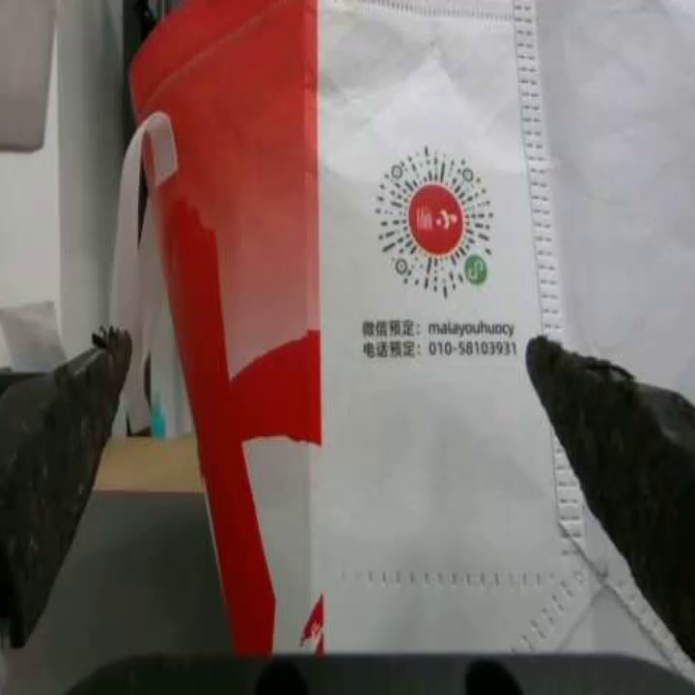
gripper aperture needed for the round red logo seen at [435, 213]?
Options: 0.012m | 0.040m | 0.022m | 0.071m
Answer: 0.022m
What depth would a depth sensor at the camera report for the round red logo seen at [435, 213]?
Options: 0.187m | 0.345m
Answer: 0.187m
